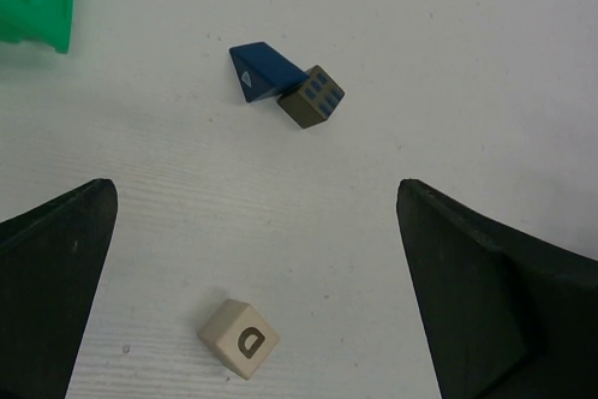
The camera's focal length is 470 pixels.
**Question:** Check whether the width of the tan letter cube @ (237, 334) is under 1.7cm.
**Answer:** No

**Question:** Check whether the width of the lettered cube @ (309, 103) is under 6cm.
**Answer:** Yes

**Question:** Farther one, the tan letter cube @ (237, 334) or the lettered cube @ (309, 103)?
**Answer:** The lettered cube

